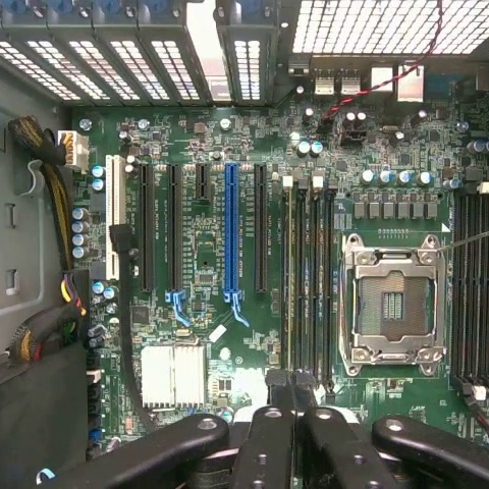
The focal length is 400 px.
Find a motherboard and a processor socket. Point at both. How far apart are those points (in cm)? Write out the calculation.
Motherboard: at (205, 256), depth ≈ 29.4 cm
Processor socket: at (392, 307), depth ≈ 29.4 cm
Difference across the image ≈ 14.2 cm
Depth difference = 29.4 − 29.4 = 0.0 cm
Distance = √(difference across the image² + depth difference²) = √(14.2² + 0.0²) = 14.2 cm
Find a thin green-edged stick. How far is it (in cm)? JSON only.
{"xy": [290, 276], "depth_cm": 29.2}
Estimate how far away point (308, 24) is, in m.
0.22
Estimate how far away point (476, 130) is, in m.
0.29
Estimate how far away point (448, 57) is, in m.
0.26
